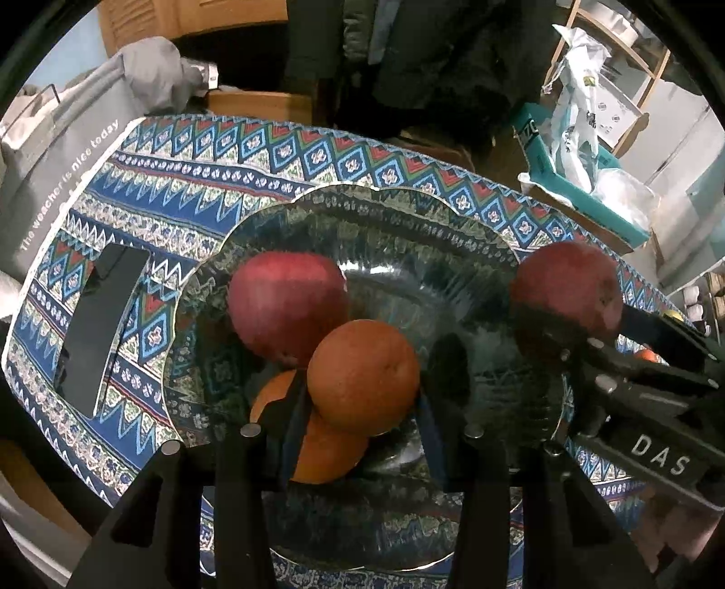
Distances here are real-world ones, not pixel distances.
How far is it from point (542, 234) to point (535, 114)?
0.408m

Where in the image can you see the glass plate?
[394, 212]

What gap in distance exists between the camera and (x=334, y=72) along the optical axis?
0.369 meters

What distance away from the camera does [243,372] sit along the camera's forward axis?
177 millimetres

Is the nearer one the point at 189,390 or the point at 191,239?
the point at 189,390

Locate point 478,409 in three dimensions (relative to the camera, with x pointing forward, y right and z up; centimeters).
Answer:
(17.0, 8.1, -7.2)

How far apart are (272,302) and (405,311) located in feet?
0.343

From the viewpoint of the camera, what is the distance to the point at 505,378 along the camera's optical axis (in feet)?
0.546

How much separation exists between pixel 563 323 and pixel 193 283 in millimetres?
201

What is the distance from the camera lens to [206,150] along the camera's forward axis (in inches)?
9.16

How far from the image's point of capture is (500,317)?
7.09 inches

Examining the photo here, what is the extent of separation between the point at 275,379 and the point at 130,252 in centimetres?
19.9

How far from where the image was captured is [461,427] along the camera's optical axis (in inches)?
3.02

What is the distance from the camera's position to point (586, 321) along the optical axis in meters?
0.089

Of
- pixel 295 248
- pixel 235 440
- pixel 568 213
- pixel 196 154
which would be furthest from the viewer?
pixel 568 213

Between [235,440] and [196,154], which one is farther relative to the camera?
[196,154]

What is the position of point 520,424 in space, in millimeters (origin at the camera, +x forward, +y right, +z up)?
(142, 100, -74)

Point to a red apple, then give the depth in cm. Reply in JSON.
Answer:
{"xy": [286, 306], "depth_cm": 13.3}

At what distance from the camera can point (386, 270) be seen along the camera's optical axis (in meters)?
0.209
